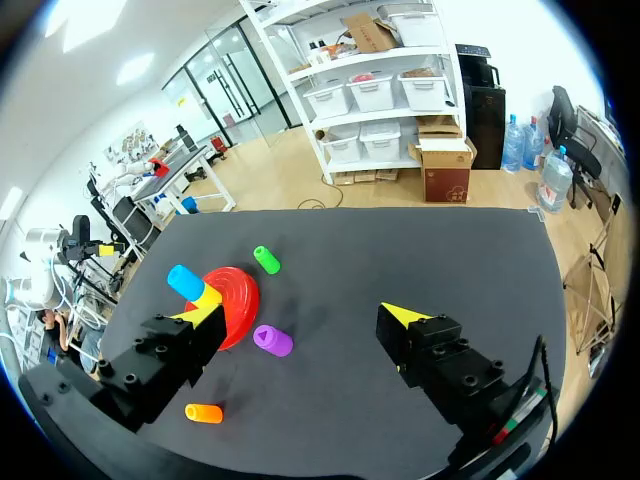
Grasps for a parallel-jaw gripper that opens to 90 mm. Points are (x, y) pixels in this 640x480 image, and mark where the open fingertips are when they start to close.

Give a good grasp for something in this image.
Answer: [[267, 358], [284, 325]]

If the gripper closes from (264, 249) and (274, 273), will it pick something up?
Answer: Yes

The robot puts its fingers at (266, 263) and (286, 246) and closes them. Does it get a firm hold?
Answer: No

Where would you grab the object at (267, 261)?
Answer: [[258, 270], [278, 253]]

